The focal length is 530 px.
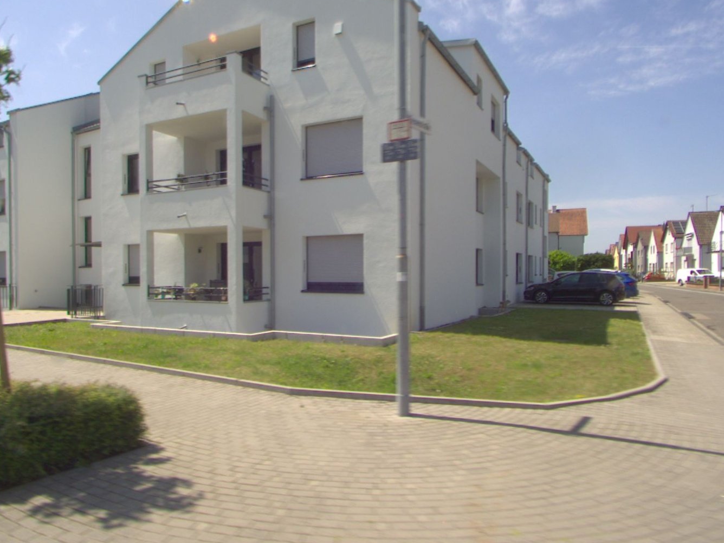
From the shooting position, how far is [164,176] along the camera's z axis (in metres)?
16.4

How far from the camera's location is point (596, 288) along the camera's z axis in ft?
78.5

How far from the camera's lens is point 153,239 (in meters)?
14.8

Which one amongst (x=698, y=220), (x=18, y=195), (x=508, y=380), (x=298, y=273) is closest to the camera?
(x=508, y=380)

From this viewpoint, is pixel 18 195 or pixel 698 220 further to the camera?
pixel 698 220

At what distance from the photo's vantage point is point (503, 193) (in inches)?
901

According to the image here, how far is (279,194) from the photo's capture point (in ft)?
47.7

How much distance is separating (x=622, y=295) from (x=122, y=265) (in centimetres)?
2012

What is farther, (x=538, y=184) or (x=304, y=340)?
(x=538, y=184)

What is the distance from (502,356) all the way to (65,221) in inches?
774

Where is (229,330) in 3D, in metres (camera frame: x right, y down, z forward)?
(-3.39, 1.45, 13.35)

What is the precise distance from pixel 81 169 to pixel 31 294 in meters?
5.57

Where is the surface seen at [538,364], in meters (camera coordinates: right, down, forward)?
(2.93, 1.50, 9.08)

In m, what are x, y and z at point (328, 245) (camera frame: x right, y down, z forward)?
(-0.90, -0.67, 14.08)

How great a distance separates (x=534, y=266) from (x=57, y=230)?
24.5 m

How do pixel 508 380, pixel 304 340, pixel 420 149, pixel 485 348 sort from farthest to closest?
pixel 304 340
pixel 485 348
pixel 508 380
pixel 420 149

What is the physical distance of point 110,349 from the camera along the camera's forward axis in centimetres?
988

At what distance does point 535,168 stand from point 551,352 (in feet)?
73.1

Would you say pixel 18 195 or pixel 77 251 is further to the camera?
pixel 77 251

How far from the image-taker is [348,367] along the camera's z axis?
1002 cm

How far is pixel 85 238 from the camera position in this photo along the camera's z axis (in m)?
22.6

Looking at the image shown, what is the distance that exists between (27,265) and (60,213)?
2562mm

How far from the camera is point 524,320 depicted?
52.7 feet
